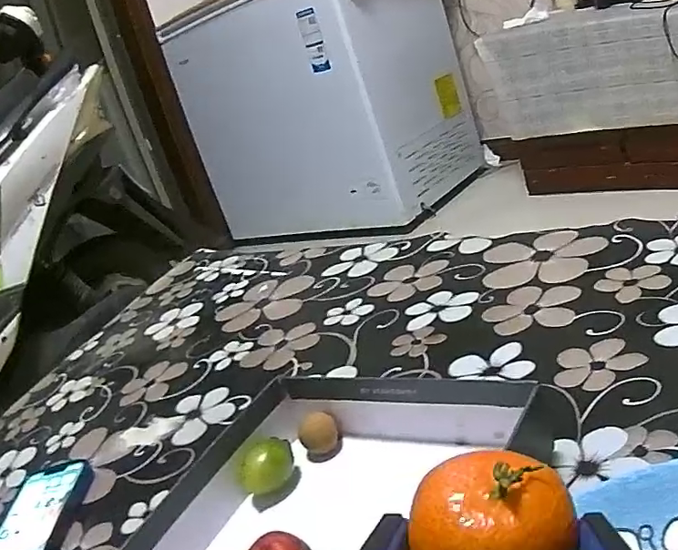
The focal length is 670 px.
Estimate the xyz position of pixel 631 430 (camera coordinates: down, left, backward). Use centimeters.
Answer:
(7.8, -14.7, -31.3)

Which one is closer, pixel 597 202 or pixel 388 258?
pixel 388 258

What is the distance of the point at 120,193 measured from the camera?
57.04 inches

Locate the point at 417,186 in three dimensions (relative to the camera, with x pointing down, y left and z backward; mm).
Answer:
(-277, -239, -2088)

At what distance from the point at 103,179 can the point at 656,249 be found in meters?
1.224

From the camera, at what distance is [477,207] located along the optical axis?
6.742 ft

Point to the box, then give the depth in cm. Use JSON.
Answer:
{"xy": [441, 397], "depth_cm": 34.8}

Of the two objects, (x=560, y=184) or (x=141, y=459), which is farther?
(x=560, y=184)

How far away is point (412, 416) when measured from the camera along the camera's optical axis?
36.4 centimetres

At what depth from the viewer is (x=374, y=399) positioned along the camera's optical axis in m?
0.376

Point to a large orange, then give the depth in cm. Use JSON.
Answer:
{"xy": [490, 544], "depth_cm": 11.8}

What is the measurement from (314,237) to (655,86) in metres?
1.191

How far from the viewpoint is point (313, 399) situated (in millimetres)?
404

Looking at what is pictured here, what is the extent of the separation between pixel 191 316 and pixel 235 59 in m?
1.597

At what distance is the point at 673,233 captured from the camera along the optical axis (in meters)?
0.494

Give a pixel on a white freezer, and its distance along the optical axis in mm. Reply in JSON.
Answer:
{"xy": [333, 96], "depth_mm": 1957}

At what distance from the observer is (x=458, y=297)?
1.716 feet

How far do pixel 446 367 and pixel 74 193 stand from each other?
111.5 cm

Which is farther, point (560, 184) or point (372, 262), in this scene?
point (560, 184)

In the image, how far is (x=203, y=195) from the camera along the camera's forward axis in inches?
97.19
